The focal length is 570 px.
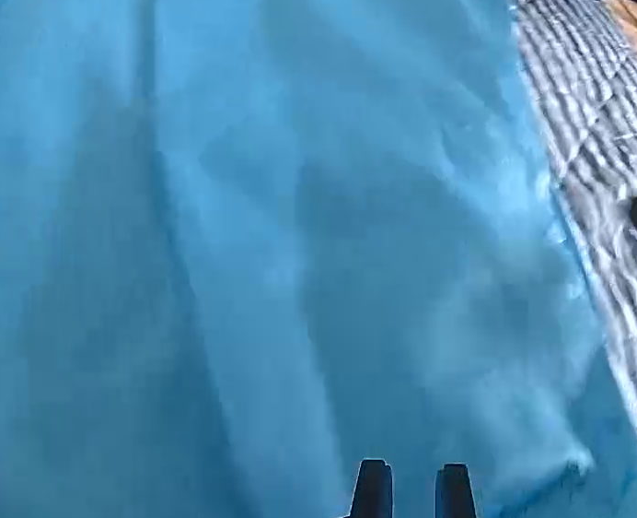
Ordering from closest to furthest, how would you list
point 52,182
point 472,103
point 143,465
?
point 143,465
point 52,182
point 472,103

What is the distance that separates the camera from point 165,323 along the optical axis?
7.85 inches

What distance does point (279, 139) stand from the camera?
0.858ft

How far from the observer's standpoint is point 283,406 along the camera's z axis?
0.635ft

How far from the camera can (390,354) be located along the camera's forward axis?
8.53 inches

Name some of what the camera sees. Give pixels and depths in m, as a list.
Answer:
- blue garment (135, 168): 0.229 m

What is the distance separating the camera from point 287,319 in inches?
8.38

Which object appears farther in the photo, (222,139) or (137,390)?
(222,139)

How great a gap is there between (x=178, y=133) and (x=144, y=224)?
0.162ft

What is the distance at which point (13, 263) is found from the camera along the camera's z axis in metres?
0.195

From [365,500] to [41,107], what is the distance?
217 millimetres

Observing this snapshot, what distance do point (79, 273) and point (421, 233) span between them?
0.477 feet

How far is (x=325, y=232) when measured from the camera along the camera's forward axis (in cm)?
24.1

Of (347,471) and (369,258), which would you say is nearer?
(347,471)

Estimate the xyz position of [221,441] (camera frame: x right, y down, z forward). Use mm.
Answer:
(-34, 59, 183)

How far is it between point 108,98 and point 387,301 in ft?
0.510

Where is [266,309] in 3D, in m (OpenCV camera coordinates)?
(-0.019, 0.018, 0.212)

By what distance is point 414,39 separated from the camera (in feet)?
1.123
